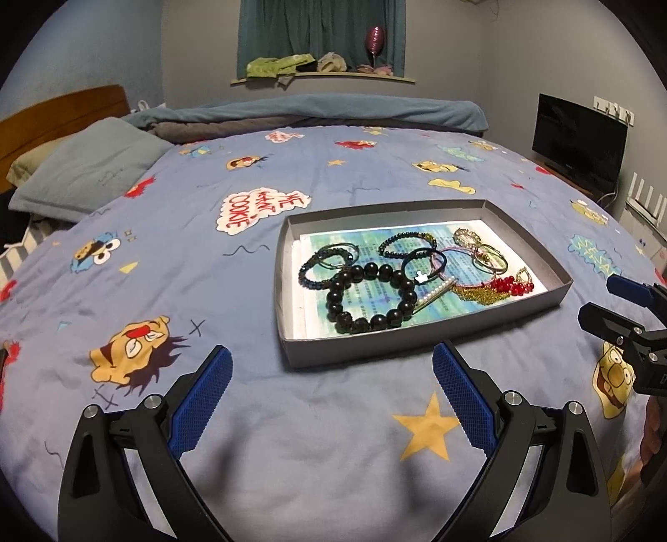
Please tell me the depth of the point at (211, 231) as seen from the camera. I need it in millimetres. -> That's 339 millimetres.
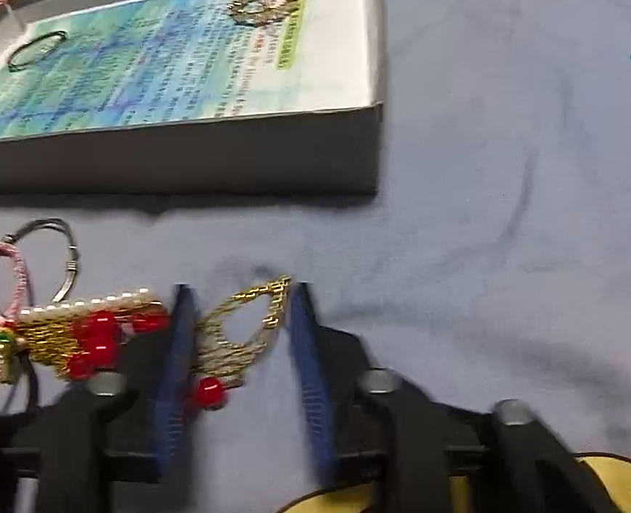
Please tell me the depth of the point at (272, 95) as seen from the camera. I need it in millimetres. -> That's 177 millimetres.
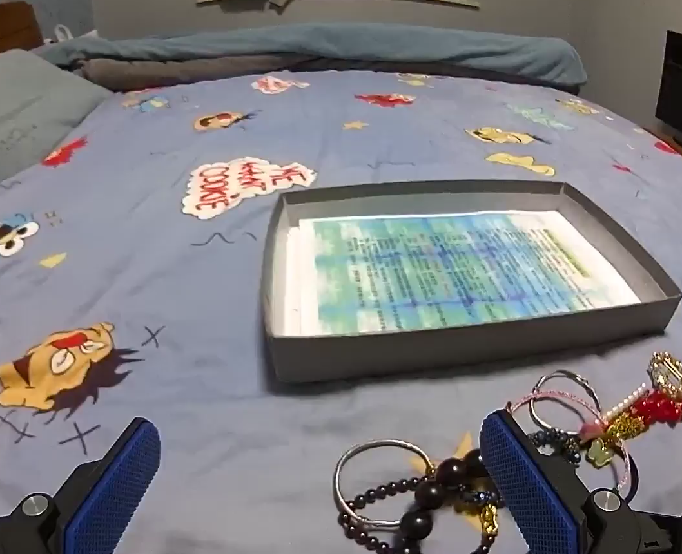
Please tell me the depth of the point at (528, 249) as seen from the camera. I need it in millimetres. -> That's 325 millimetres.
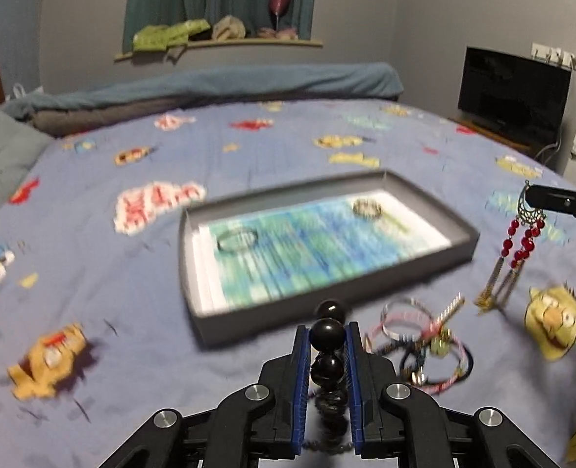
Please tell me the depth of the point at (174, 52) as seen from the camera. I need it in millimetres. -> That's 1828 millimetres.
